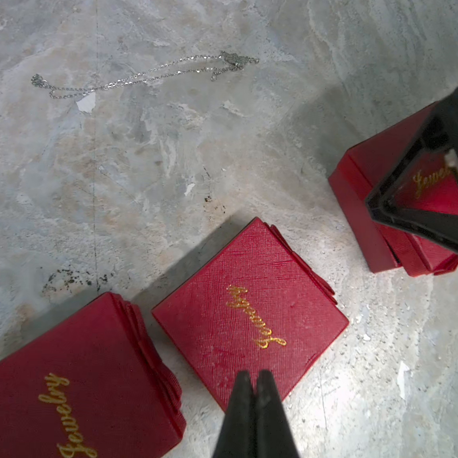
### open gripper how much for the red jewelry box at pixel (253, 316) in inches? No need to be exact. Number only.
3

